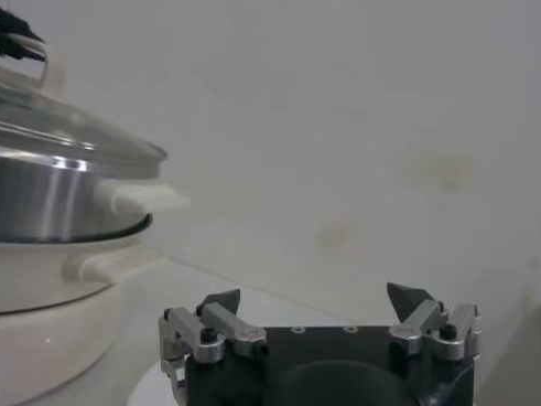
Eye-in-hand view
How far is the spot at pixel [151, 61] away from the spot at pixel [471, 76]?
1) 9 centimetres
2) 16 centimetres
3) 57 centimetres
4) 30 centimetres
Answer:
3
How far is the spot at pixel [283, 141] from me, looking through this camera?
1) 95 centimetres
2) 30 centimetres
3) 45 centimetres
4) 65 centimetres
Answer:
4
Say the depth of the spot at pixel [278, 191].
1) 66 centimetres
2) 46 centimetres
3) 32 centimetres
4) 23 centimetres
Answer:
1
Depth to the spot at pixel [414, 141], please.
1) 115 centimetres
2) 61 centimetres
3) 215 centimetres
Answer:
2
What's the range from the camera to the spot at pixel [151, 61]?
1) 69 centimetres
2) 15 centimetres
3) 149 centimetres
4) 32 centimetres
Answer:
1
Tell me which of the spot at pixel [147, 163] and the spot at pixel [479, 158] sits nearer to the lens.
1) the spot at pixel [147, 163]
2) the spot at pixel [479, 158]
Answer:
1
